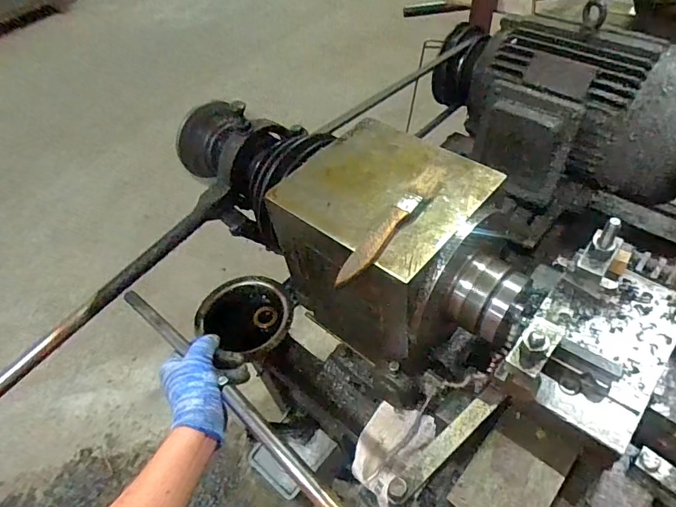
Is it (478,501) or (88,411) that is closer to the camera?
(478,501)

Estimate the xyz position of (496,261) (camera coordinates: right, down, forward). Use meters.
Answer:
(0.146, 0.007, 0.414)

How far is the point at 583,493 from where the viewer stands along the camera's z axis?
14.95 inches

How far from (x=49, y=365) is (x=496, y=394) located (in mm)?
1461

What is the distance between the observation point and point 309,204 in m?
0.426

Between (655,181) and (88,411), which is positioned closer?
(655,181)

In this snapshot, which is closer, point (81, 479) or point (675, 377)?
point (675, 377)

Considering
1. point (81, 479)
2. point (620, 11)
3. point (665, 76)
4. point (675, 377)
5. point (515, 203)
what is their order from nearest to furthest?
point (675, 377)
point (665, 76)
point (515, 203)
point (620, 11)
point (81, 479)

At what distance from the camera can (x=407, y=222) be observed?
1.285 ft

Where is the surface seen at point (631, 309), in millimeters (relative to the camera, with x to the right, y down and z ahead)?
(280, 53, 423)

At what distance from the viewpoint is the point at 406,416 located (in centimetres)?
56.2

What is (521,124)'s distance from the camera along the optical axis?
55.1 centimetres

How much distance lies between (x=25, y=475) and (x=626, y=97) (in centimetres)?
168.7

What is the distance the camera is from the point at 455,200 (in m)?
0.406

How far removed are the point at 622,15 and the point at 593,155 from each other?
0.807 m

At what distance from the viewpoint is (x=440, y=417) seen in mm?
444

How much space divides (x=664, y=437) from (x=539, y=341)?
0.720 ft

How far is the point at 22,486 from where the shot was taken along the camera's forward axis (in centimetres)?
133.8

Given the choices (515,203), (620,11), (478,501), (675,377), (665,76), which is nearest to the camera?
(478,501)

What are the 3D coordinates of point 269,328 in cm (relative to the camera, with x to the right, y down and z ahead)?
(-9.9, 11.1, 68.7)

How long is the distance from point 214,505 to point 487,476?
3.516 feet

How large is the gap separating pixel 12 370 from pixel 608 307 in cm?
58.0

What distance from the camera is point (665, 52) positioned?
0.525 metres
